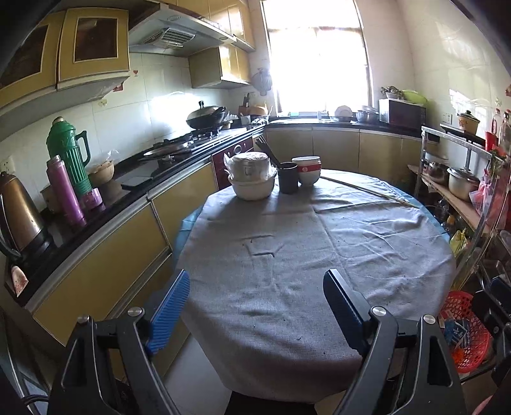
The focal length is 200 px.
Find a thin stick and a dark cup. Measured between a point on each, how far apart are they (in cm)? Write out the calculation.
Thin stick: at (350, 185), depth: about 73.4 cm
Dark cup: at (288, 175), depth: about 70.1 cm
Difference across the image: about 27.3 cm
Depth difference = 73.4 - 70.1 = 3.3 cm
Distance = sqrt(difference across the image^2 + depth difference^2) = sqrt(27.3^2 + 3.3^2) = 27.5 cm
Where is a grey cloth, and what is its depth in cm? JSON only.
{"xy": [258, 313], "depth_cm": 32.9}
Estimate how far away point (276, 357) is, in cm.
25.2
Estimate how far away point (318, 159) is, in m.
0.724
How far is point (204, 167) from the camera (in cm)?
87.0
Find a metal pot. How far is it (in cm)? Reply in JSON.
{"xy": [206, 117], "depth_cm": 118.7}
